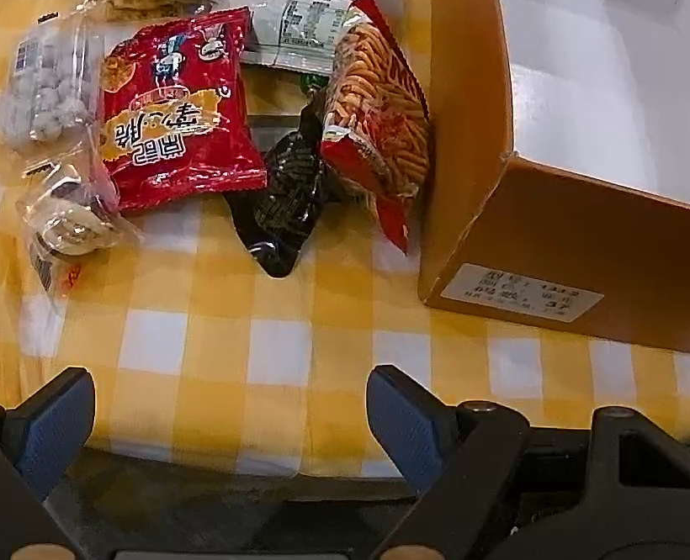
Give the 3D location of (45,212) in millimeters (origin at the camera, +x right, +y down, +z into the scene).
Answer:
(-131, -29, 251)

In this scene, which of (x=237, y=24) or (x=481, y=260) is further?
(x=237, y=24)

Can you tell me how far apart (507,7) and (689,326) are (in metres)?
0.248

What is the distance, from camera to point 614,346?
300mm

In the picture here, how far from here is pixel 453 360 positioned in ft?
0.935

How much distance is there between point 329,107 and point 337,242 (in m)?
0.069

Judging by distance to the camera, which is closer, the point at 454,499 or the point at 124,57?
the point at 454,499

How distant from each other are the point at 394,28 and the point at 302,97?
0.089 metres

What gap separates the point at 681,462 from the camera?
8.3 centimetres

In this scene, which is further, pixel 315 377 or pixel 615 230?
pixel 315 377

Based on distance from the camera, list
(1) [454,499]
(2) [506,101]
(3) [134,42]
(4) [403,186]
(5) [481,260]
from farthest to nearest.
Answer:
(3) [134,42] → (4) [403,186] → (5) [481,260] → (2) [506,101] → (1) [454,499]

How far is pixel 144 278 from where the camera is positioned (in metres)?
0.276

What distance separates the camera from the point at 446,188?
0.895 feet

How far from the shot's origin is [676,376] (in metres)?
0.299

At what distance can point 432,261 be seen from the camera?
27.9cm

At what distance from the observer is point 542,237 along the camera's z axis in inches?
8.95

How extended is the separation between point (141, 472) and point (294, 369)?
0.273ft

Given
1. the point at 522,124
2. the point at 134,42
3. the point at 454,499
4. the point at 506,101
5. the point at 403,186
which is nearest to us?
the point at 454,499

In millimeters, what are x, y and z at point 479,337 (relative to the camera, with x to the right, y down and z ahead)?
(64, 27, 291)

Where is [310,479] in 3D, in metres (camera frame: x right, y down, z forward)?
(-0.013, 0.089, 0.270)

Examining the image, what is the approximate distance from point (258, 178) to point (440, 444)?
0.620 feet

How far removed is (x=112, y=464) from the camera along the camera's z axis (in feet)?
0.843

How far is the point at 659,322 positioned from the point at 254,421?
7.68 inches
